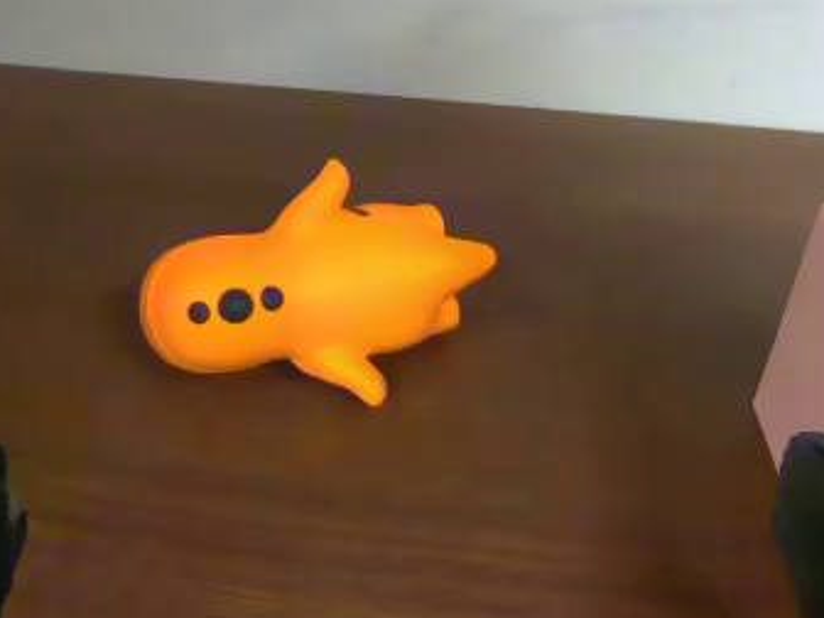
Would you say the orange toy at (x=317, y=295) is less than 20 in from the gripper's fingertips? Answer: Yes.
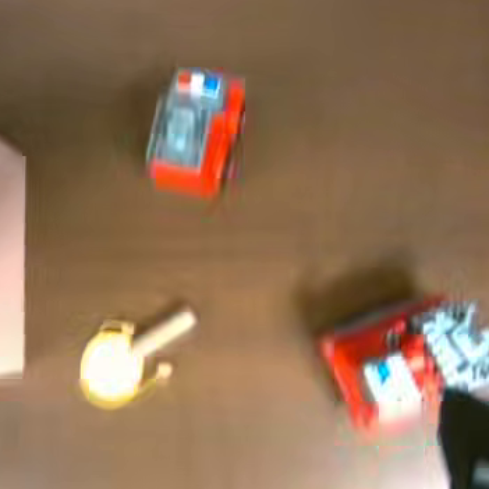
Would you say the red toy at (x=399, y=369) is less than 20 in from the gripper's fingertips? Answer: Yes.
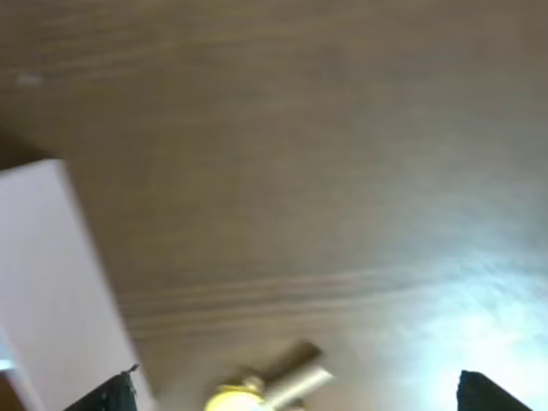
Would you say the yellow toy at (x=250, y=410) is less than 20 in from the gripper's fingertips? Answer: Yes.
